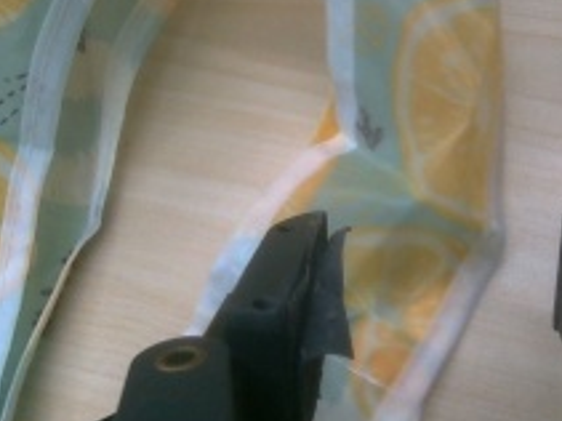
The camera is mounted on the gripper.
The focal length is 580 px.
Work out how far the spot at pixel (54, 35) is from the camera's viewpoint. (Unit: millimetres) 180
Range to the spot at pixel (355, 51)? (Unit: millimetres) 148
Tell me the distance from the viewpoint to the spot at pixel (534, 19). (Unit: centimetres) 16.2
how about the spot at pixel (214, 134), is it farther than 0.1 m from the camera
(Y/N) Y
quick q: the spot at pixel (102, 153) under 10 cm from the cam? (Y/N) N
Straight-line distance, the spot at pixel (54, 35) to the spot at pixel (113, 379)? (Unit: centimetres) 9.9
